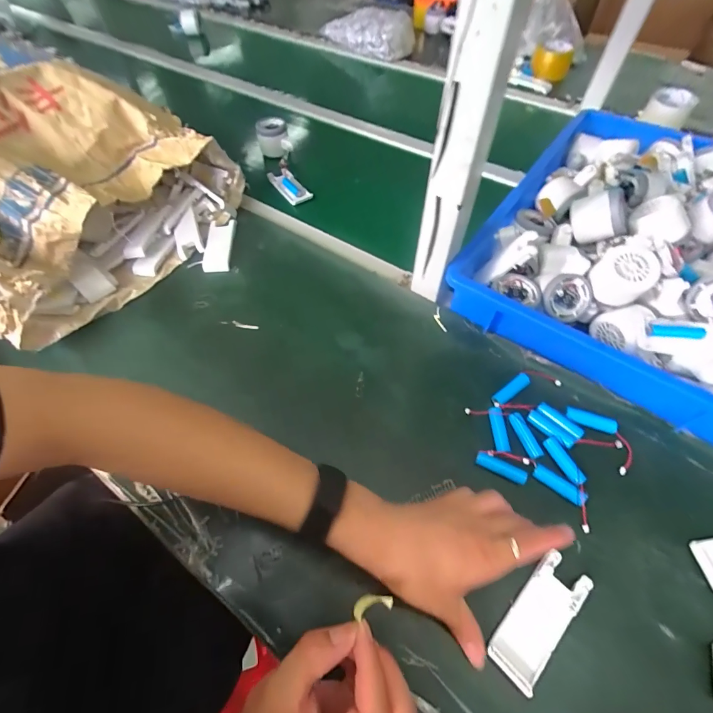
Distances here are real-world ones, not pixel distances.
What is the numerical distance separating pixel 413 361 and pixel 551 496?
0.686 ft

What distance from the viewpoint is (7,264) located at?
470 mm

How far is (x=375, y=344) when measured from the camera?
478mm

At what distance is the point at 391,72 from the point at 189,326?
1.010 m

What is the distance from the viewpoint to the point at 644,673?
290 millimetres

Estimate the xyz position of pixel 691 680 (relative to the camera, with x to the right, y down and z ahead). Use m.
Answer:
(0.265, 0.256, 0.289)

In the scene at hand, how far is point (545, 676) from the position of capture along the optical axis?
0.947 ft

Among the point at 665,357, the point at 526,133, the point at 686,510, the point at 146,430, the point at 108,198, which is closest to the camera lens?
the point at 146,430

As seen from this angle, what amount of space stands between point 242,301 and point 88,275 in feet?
0.741

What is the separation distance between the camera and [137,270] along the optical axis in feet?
1.855

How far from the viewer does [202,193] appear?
0.619 metres

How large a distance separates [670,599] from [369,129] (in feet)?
3.101

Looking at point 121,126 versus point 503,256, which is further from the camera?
point 121,126

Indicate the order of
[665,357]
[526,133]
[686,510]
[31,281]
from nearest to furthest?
[686,510] < [665,357] < [31,281] < [526,133]

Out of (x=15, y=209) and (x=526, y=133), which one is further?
(x=526, y=133)

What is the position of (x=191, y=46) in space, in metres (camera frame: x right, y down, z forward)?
(-0.609, -1.144, 1.351)

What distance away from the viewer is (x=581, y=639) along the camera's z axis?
299mm

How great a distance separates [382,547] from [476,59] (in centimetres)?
37.0

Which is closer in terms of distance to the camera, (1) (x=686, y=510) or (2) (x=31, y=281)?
(1) (x=686, y=510)

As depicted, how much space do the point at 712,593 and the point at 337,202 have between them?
878mm

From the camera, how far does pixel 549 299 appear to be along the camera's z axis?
43.9 cm

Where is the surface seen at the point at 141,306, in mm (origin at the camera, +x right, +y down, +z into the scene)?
(-309, -73, 528)

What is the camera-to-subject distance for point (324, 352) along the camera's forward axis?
0.475 meters
